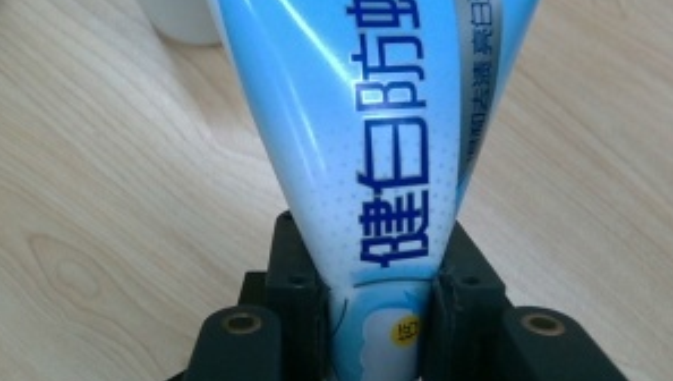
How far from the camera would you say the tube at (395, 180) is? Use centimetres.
Roughly 7.3 centimetres.
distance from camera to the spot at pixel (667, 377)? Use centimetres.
Roughly 23.1 centimetres.
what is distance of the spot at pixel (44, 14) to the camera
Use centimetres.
Roughly 26.1 centimetres.
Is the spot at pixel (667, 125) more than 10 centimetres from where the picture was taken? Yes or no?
Yes.
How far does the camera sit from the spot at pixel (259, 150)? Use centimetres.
Roughly 24.6 centimetres.
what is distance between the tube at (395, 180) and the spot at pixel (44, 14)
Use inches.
Roughly 10.5 inches.
